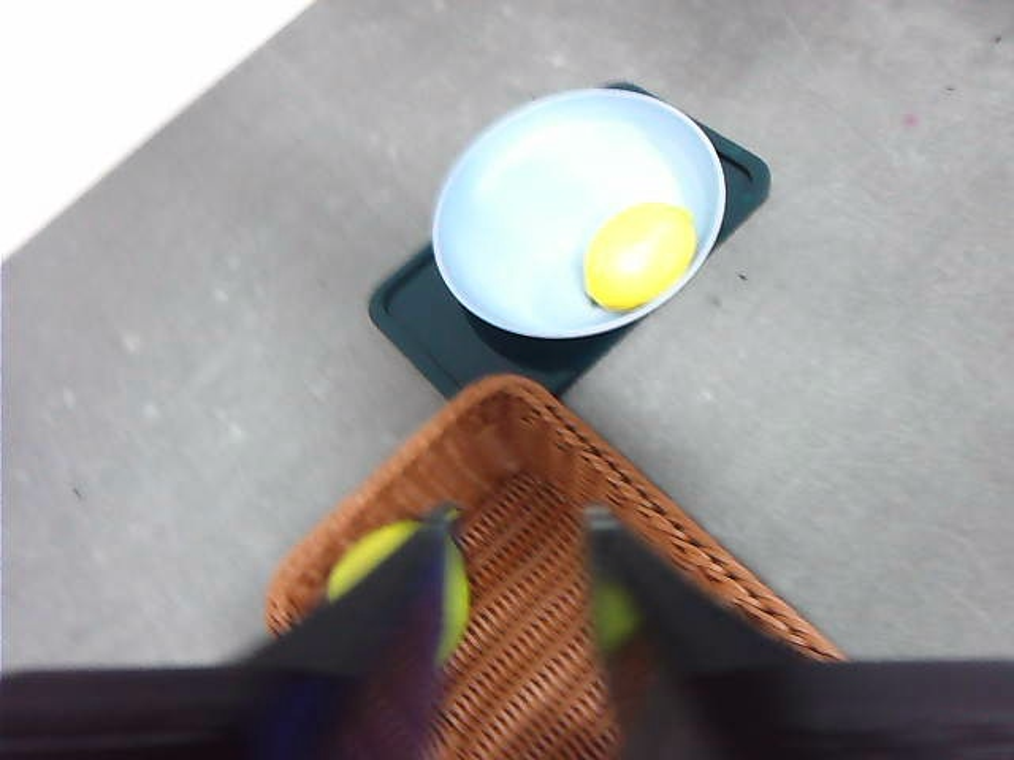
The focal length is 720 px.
Operator: More than 4 cm wide: is that true of the lemon at (642, 249)? Write 1 for yes and 0 for no.
Robot: 1
Operator: What's the spatial distance between the brown wicker basket at (509, 455) and the lemon at (642, 249)?
Robot: Roughly 15.1 cm
